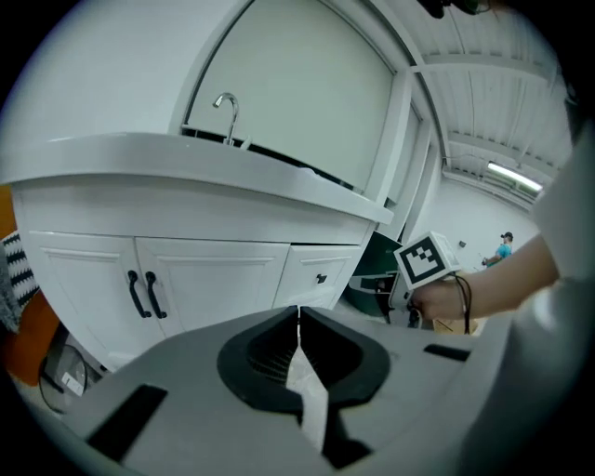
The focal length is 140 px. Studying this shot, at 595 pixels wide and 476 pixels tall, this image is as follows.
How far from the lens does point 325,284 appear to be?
47.4 cm

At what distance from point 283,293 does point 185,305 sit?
0.805ft

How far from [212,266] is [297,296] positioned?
274 millimetres

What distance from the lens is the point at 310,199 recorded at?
243mm

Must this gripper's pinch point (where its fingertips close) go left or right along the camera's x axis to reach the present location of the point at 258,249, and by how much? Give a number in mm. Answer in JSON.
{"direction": "left", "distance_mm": 87}

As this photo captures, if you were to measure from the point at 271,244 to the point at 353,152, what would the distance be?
1.28 metres

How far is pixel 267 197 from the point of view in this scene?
0.24 meters

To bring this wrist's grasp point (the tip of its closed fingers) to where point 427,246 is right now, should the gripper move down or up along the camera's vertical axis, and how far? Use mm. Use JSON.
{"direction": "up", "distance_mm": 40}

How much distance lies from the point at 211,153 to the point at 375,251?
3.107ft

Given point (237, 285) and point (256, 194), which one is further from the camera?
point (237, 285)

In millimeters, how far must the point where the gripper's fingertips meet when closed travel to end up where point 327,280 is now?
381

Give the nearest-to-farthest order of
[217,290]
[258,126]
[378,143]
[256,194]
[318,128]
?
[256,194], [217,290], [258,126], [318,128], [378,143]

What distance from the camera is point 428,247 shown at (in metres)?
0.16

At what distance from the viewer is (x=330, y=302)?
1.900ft

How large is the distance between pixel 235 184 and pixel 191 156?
64mm

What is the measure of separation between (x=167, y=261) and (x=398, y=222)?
8.518ft

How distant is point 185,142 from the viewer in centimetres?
11.6

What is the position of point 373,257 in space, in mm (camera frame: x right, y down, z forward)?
(506, 135, 872)

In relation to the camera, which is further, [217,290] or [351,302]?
[351,302]

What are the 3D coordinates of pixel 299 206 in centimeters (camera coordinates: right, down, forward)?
(0.4, -6.4, 28.3)

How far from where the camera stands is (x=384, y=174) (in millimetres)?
1234

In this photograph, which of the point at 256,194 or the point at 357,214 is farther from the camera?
the point at 357,214

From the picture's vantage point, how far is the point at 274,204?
253 millimetres

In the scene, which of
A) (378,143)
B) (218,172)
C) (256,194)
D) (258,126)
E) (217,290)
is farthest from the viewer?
(378,143)

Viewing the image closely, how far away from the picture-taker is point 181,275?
0.21 m

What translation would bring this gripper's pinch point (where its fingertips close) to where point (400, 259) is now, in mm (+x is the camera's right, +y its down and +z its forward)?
(147, -20, 75)

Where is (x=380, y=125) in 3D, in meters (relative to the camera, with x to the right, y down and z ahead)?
(0.886, -1.209, 1.134)
